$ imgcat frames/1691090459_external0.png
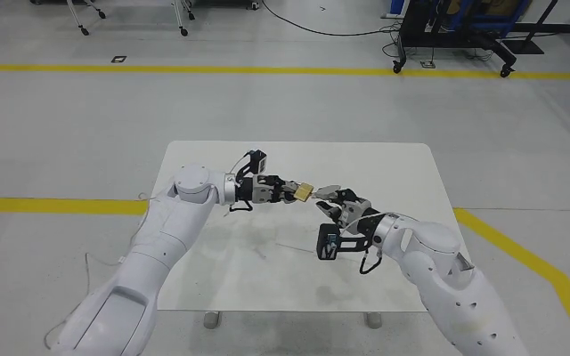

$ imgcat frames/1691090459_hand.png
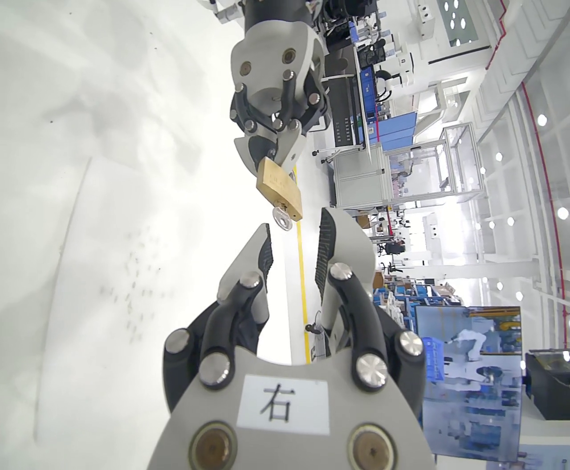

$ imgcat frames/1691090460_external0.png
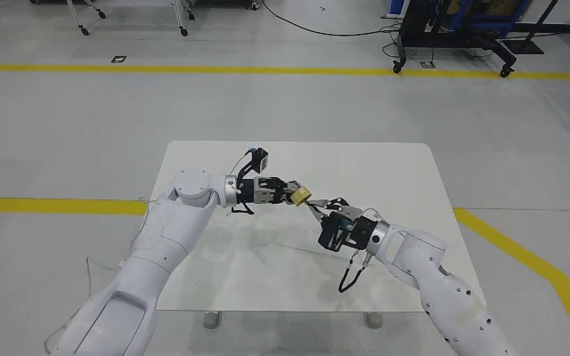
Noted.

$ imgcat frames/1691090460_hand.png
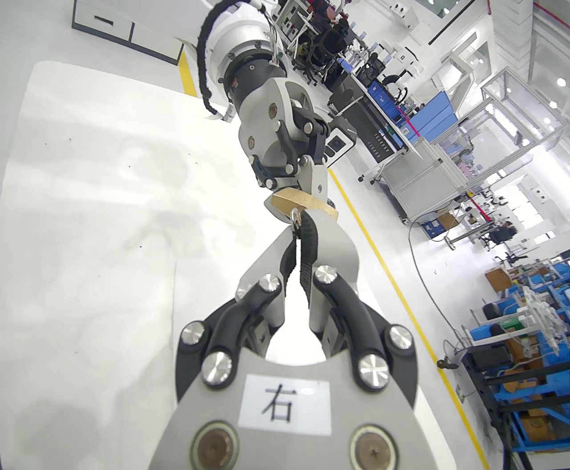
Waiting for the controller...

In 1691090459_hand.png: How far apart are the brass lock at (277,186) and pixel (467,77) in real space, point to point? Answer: 7.83m.
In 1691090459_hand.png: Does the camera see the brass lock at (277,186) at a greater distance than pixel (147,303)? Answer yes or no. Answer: No.
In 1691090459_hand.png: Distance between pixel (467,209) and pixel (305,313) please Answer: 5.98m.
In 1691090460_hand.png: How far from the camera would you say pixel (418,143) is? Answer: 3.00m.
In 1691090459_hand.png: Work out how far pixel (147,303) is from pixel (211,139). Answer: 0.30m.
